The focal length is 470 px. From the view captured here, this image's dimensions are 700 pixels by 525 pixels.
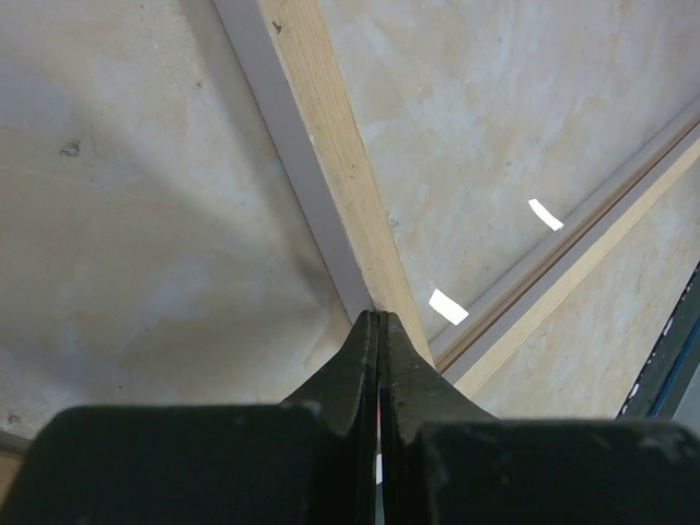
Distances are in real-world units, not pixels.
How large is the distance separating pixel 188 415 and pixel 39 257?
95 millimetres

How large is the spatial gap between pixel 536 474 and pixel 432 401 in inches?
1.97

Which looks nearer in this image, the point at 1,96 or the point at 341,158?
the point at 1,96

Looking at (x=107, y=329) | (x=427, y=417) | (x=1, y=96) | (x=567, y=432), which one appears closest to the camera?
(x=567, y=432)

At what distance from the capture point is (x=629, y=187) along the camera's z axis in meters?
0.263

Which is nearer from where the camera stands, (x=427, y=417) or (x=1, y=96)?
(x=427, y=417)

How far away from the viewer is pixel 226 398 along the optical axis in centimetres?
14.7

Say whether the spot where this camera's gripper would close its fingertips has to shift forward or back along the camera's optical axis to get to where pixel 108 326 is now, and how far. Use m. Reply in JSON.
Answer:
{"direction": "back", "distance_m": 0.028}

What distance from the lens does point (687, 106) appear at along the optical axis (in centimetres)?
29.7

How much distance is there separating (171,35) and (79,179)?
0.040m

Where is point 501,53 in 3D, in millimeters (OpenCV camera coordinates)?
(59, -82, 180)

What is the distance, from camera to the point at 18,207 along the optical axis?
0.104 metres

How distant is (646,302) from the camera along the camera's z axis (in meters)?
0.341

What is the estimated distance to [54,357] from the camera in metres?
0.116

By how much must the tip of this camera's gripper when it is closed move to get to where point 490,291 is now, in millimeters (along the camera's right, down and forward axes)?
(55, -6, 65)

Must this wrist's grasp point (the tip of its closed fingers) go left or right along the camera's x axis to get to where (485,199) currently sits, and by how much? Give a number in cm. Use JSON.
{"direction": "right", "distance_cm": 4.7}

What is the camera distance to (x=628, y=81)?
24.3cm

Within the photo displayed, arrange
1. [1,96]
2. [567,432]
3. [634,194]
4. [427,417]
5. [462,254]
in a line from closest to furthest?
[567,432] → [427,417] → [1,96] → [462,254] → [634,194]

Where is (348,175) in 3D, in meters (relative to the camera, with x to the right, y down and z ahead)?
(0.000, -0.024, 0.134)

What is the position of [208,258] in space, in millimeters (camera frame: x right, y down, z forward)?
(-39, -1, 132)

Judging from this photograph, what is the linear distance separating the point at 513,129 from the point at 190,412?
0.630 ft

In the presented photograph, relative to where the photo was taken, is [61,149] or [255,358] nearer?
[61,149]

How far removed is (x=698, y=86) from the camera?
30.0 centimetres

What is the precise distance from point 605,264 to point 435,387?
0.795ft

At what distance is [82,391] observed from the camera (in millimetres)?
122

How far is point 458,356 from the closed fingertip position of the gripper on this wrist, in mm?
68
